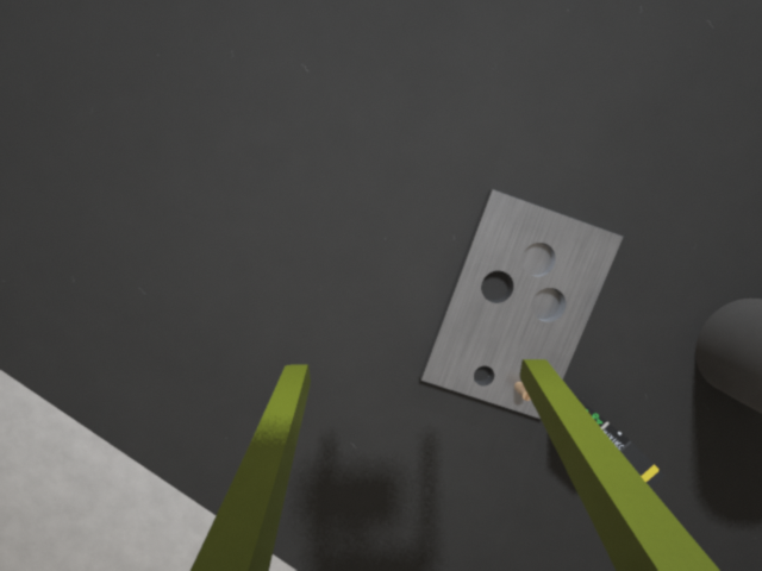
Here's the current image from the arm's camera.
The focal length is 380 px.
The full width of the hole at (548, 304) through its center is 25 millimeters.
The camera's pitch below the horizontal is 82 deg.
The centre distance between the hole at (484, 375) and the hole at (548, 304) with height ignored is 70 millimeters.
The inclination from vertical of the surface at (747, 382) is 4 deg.
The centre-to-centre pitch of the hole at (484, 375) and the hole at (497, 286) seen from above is 67 millimeters.
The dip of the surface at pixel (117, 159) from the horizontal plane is 0 deg.
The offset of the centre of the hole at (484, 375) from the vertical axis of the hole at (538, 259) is 94 millimeters.
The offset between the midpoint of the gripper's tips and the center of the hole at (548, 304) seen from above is 115 millimeters.
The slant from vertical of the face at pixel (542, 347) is 90 deg.
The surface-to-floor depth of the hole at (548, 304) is 9 millimeters.
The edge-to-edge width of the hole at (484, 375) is 16 millimeters.
